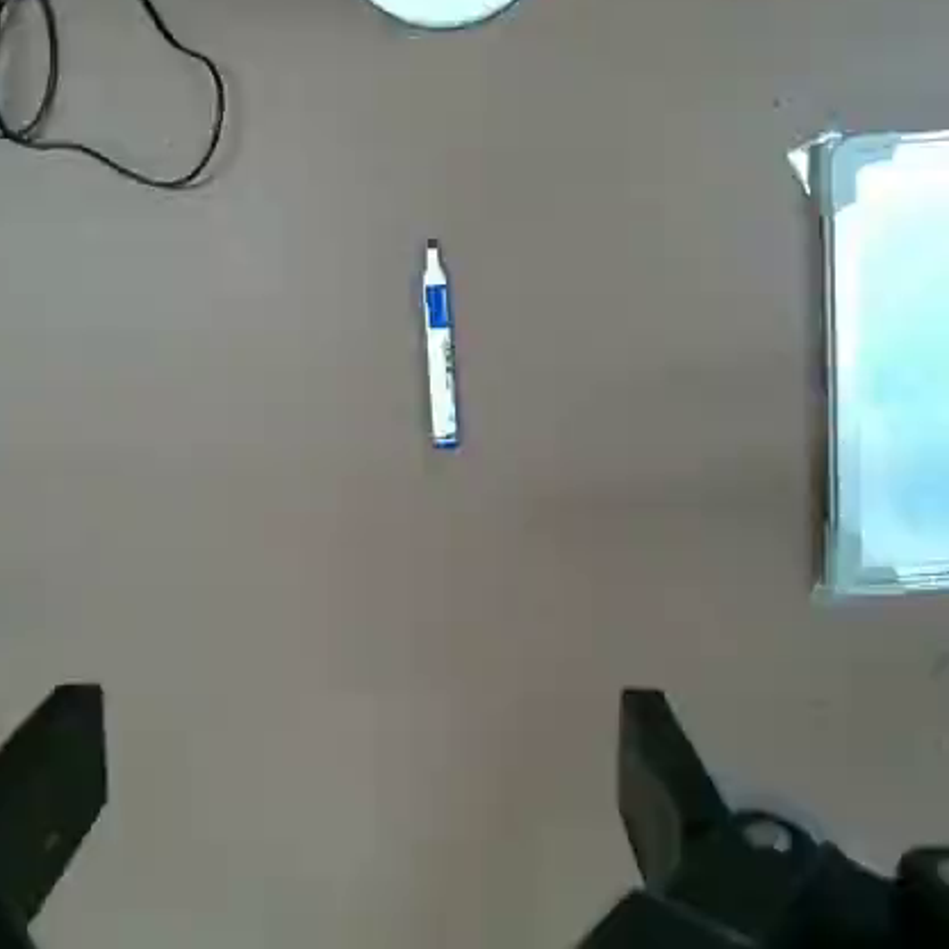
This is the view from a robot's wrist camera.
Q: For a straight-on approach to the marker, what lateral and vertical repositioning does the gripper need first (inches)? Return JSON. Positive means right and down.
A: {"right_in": 0.7, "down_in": -3.1}
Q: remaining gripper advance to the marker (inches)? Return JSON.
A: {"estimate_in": 17.2}
